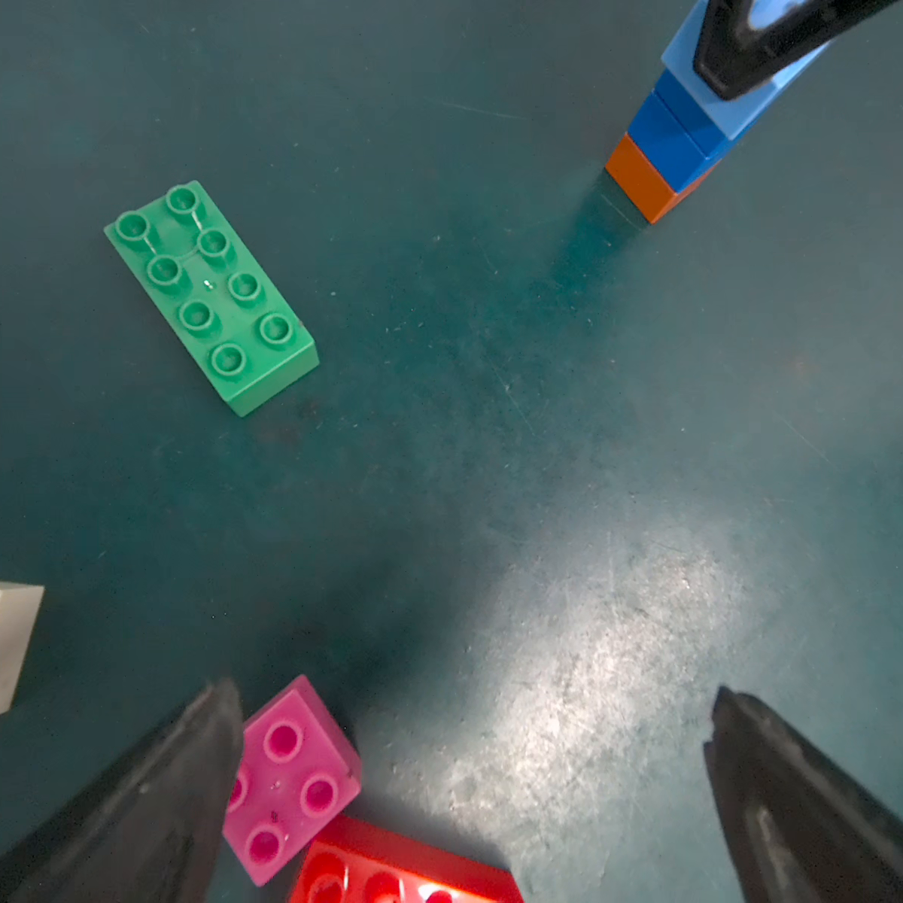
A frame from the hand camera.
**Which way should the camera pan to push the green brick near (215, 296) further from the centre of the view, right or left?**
right

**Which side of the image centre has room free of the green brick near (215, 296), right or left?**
right

